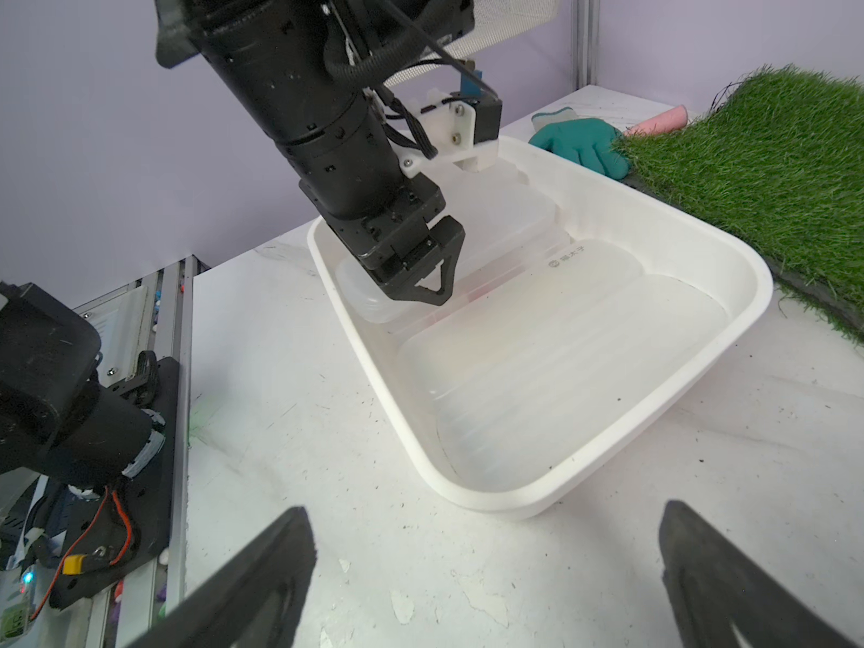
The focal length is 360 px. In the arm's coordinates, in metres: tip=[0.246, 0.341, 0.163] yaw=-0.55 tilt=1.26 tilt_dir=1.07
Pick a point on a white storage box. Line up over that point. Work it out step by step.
White storage box: pixel (517, 390)
Where the gripper would land: (525, 621)
Error right in the image ~ 0.005 m (measured parallel to the ground, though from here the point appears left of the landing spot)
Error up in the image ~ 0.119 m
Image right, in the arm's axes = (cos(yaw), sin(yaw)) = (cos(-0.55), sin(-0.55)) = (0.853, -0.523)
Image up, in the arm's axes = (-sin(yaw), cos(yaw)) = (0.523, 0.853)
Move = error right * image right + error up * image up = 0.005 * (0.853, -0.523) + 0.119 * (0.523, 0.853) = (0.067, 0.099) m
New position = tip + move = (0.246, 0.341) + (0.067, 0.099) = (0.313, 0.440) m
Length of the move = sqrt(0.067**2 + 0.099**2) = 0.120 m
Lined up already (within 0.02 m)? 0.120 >= 0.02, so no
